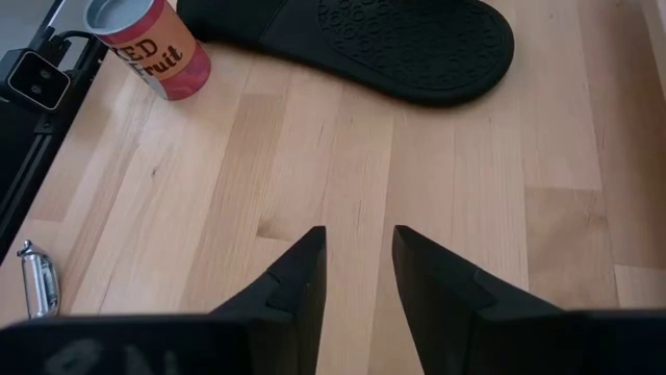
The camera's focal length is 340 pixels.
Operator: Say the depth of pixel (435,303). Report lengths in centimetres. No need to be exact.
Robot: Approximately 8 centimetres.
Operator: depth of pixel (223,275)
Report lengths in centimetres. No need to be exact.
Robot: Roughly 25 centimetres from the viewpoint.
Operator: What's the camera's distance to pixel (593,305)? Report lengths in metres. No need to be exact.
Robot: Somewhere near 0.20 metres.
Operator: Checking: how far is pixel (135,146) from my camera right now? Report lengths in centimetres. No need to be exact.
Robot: I'd estimate 31 centimetres.
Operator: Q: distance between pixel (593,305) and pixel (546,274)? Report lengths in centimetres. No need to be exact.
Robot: Around 3 centimetres.
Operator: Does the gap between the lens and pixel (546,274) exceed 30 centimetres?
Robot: No.
